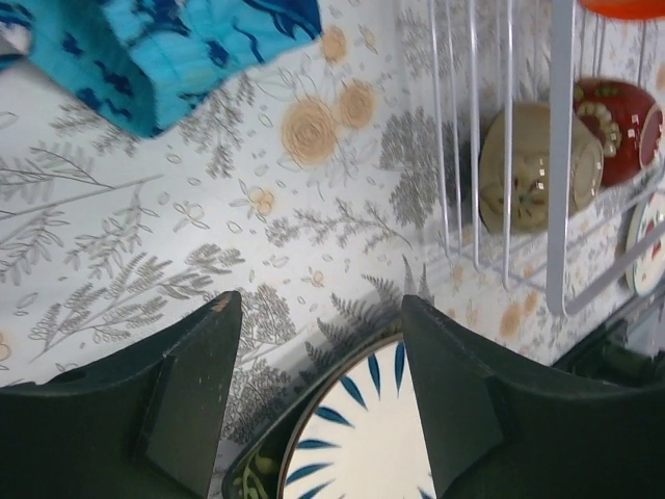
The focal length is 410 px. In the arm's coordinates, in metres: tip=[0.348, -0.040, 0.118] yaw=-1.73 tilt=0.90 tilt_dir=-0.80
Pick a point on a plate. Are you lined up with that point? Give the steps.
Plate: pixel (358, 442)
Spot straight below the gripper: (214, 257)
Offset right in the image ~ 0.098 m
Offset up in the image ~ -0.149 m
Image right, in the arm's axes = (cos(yaw), sin(yaw)) = (cos(-1.73), sin(-1.73)) = (-0.159, -0.987)
Image up, in the arm's axes = (-sin(yaw), cos(yaw)) = (0.987, -0.159)
Move = offset right * image right + offset up * image up = 0.098 * (-0.159, -0.987) + (-0.149) * (0.987, -0.159) = (-0.163, -0.073) m
Target = tip + move = (0.348, -0.040) + (-0.163, -0.073) = (0.185, -0.113) m
Length of the move = sqrt((-0.163)**2 + (-0.073)**2) = 0.179 m
Lined up (within 0.02 m)? 0.179 >= 0.02, so no
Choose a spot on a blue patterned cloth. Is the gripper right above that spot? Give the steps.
Blue patterned cloth: pixel (141, 61)
Spot straight below the gripper: (214, 257)
Offset right in the image ~ -0.042 m
Offset up in the image ~ 0.087 m
Image right, in the arm's axes = (cos(yaw), sin(yaw)) = (cos(-1.73), sin(-1.73)) = (-0.159, -0.987)
Image up, in the arm's axes = (-sin(yaw), cos(yaw)) = (0.987, -0.159)
Move = offset right * image right + offset up * image up = -0.042 * (-0.159, -0.987) + 0.087 * (0.987, -0.159) = (0.093, 0.028) m
Target = tip + move = (0.348, -0.040) + (0.093, 0.028) = (0.441, -0.012) m
Length of the move = sqrt(0.093**2 + 0.028**2) = 0.097 m
Lined up (within 0.02 m)? 0.097 >= 0.02, so no
